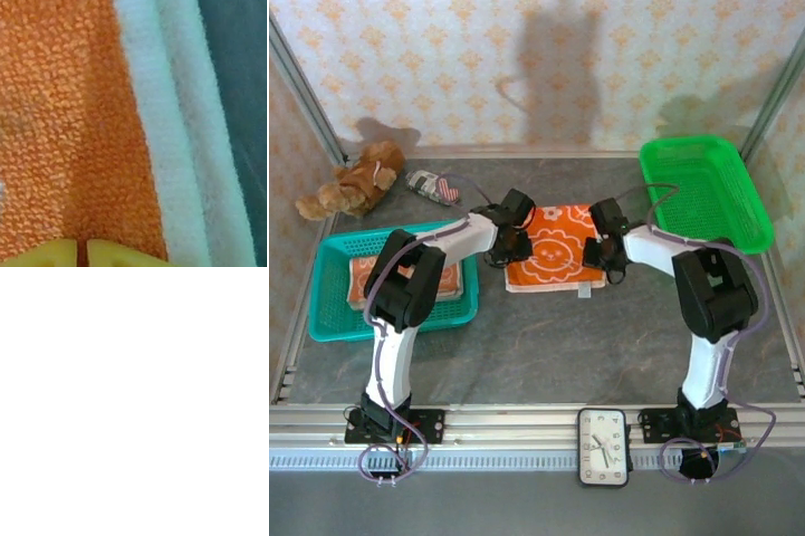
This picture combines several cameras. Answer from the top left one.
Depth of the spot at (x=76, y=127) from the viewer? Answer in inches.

3.5

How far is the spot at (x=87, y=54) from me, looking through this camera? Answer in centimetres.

8.5

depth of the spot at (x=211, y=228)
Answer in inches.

3.5

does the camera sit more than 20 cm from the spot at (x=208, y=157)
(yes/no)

No.

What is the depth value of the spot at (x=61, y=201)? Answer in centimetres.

9.1

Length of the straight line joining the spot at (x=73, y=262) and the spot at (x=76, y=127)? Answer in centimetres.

2.2

